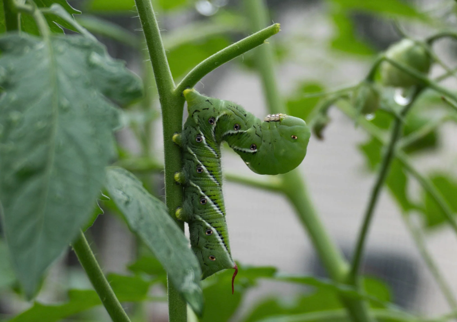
Query: Order the serrated green leaf near (157, 233) and the green unripe tomato near (407, 58) by distance to the camera: which is closest?
Result: serrated green leaf
Query: Order the spot at pixel (85, 153) and the spot at pixel (236, 143) by distance to the camera: which is closest?
Result: spot at pixel (85, 153)
Query: Can you tell if the spot at pixel (40, 155) is more than 5 centimetres away from the camera? Reply YES or NO.
Result: YES
Query: I'd like to know the distance between the green unripe tomato near (407, 58) and the serrated green leaf near (157, 233). Report lengths in centimetres.
Result: 13.3
Query: I want to know how far the spot at pixel (41, 179) is from the camera. Report lengths in centimetres.
Result: 13.0
